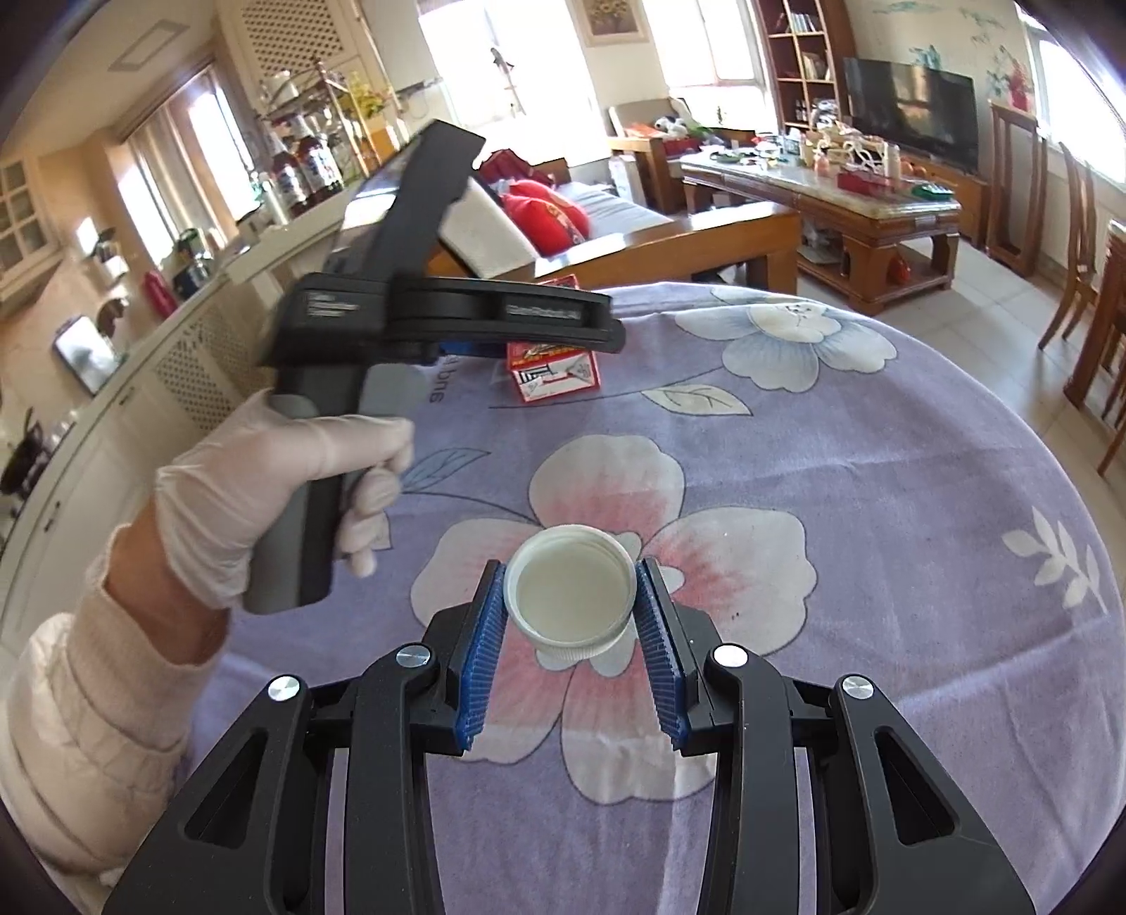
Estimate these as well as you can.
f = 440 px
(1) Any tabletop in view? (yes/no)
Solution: yes
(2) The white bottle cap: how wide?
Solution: About 35 millimetres across.
